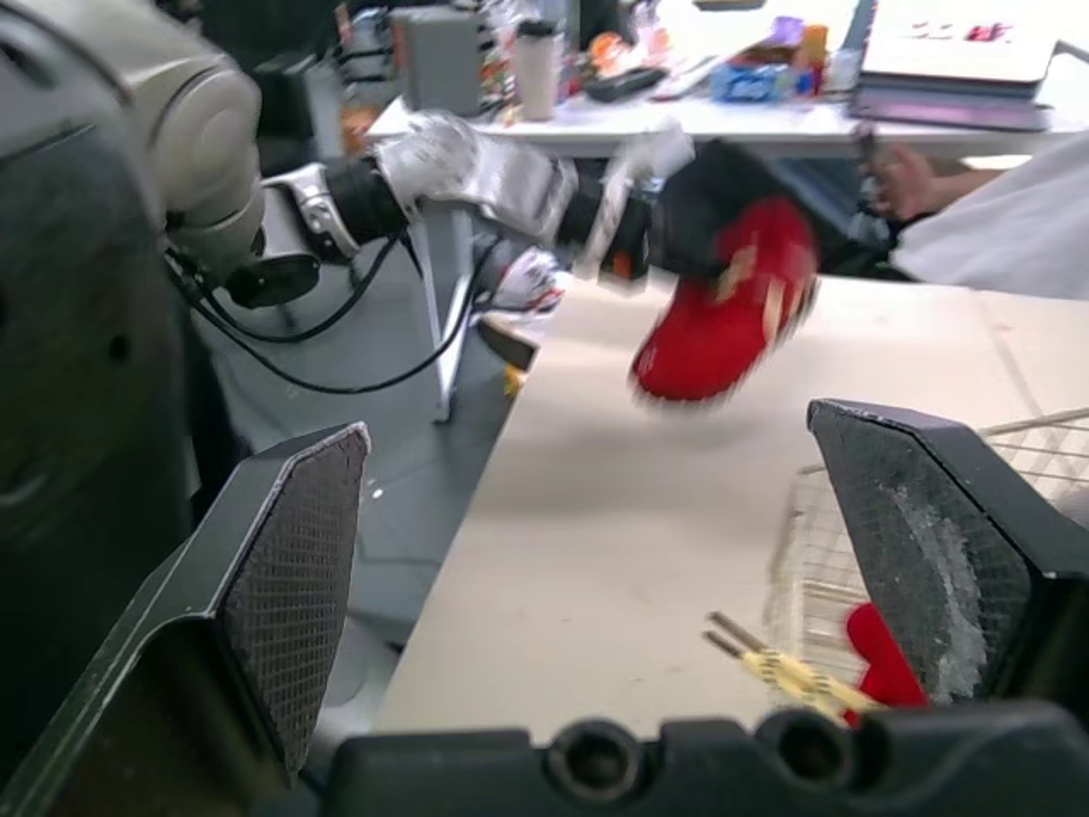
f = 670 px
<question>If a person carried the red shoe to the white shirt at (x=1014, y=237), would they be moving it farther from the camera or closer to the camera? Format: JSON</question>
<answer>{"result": "farther"}</answer>
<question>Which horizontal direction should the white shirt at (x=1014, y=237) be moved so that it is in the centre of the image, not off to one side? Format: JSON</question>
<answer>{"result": "left"}</answer>
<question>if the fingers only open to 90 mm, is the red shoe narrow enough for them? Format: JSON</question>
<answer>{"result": true}</answer>
